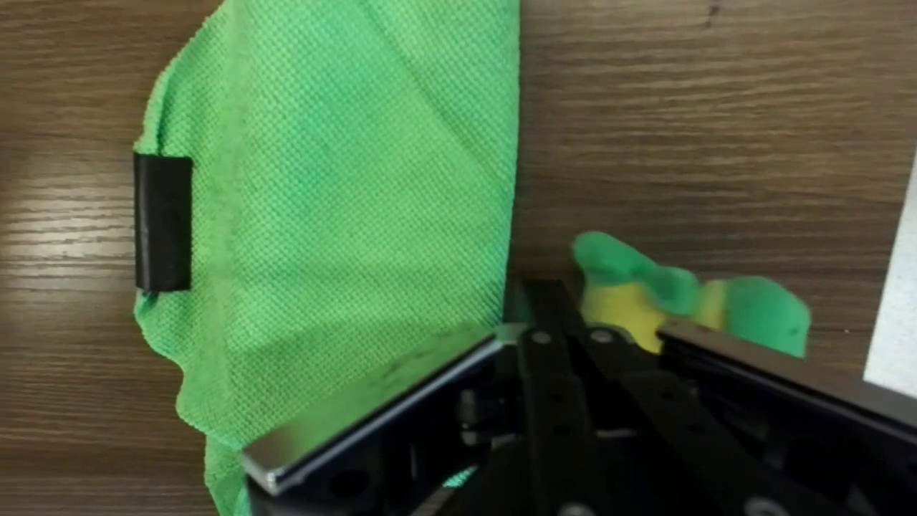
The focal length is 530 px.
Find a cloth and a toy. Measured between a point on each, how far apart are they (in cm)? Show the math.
Cloth: at (344, 200), depth ≈ 17.1 cm
Toy: at (678, 290), depth ≈ 15.3 cm
Difference across the image ≈ 10.5 cm
Depth difference = 17.1 - 15.3 = 1.8 cm
Straight-line distance = sqrt(difference across the image^2 + depth difference^2) = sqrt(10.5^2 + 1.8^2) = 10.7 cm
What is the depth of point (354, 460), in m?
0.093
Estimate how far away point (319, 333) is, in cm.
18.2
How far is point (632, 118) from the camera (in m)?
0.173
